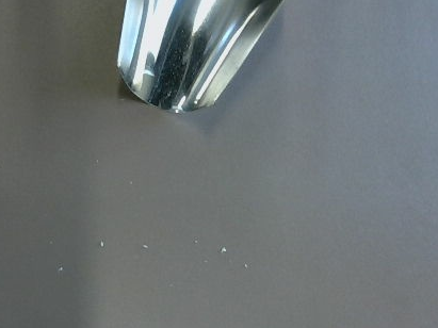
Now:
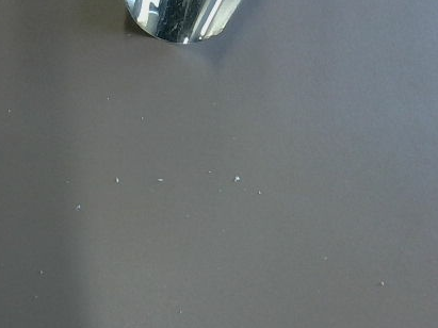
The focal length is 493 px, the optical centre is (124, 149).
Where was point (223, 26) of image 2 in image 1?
[215, 98]
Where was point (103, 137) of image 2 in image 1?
[91, 200]
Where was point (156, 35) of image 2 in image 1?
[149, 102]
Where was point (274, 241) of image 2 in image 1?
[258, 317]
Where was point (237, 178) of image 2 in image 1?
[223, 249]
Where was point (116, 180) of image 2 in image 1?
[101, 244]
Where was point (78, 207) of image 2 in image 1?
[60, 269]
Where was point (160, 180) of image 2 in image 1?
[145, 247]
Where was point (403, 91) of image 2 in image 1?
[395, 171]
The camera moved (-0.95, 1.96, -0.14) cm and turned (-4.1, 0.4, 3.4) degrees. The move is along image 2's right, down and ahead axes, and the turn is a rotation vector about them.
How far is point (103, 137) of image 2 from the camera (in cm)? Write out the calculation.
Match in image 1: (91, 200)
Lens distortion: small
Corrected for the turn = (91, 200) rotated by (4.1, -0.4, -3.4) degrees = (90, 167)
Shift in y = 167 − 137 = 30 px
Pixels from centre = 167 − 149 = 18 px
Depth = (focal length × move down − pixels from centre × move ahead) ÷ shift = (493 × 1.96 − 18 × (-0.14)) ÷ 30 = (966.28 − (-2.52)) ÷ 30 = 968.8 ÷ 30 = 32.3 cm
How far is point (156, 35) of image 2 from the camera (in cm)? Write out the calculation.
Match in image 1: (149, 102)
Lens distortion: small
Corrected for the turn = (149, 102) rotated by (4.1, -0.4, -3.4) degrees = (142, 65)
Shift in y = 65 − 35 = 30 px
Pixels from centre = 65 − 149 = -84 px
Depth = (focal length × move down − pixels from centre × move ahead) ÷ shift = (493 × 1.96 − (-84) × (-0.14)) ÷ 30 = (966.28 − 11.76) ÷ 30 = 954.52 ÷ 30 = 31.8 cm
